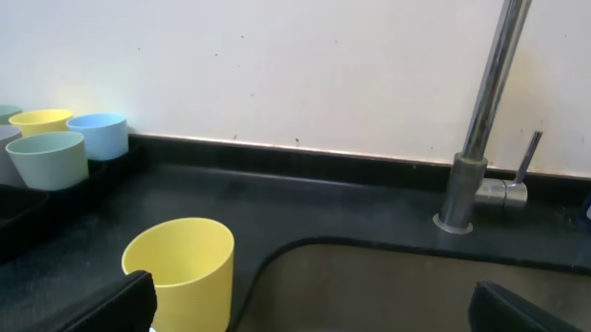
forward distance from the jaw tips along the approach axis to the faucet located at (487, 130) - 27 centimetres
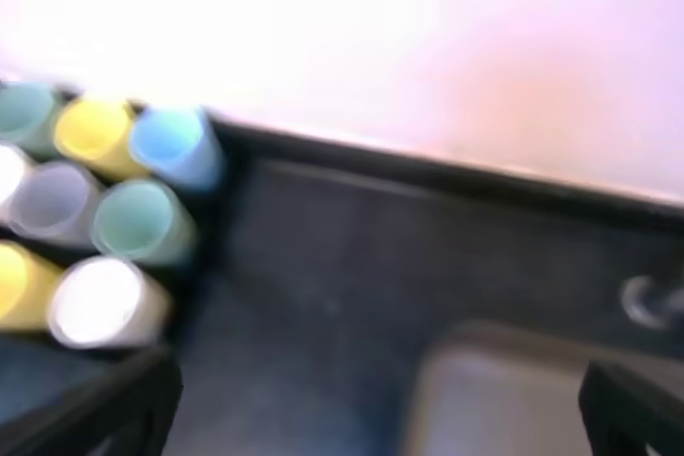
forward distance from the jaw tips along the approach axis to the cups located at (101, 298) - 21 centimetres
